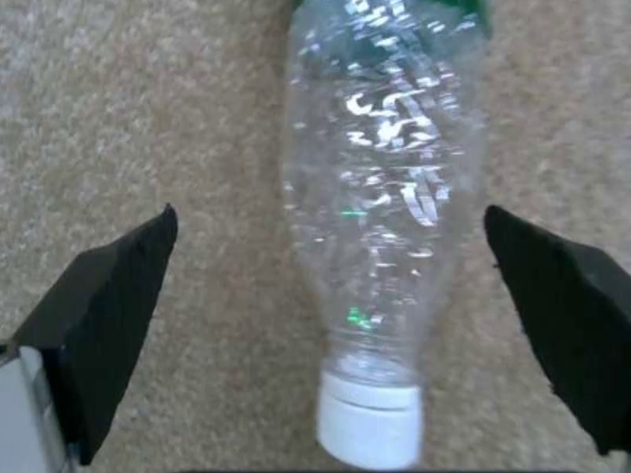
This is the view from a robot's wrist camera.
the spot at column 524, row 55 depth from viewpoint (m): 0.15
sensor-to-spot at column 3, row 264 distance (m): 0.15
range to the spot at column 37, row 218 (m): 0.15
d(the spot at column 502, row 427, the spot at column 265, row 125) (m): 0.13
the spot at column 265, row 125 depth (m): 0.15
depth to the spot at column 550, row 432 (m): 0.15
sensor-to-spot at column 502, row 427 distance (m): 0.15
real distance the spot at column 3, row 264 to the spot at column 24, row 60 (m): 0.06
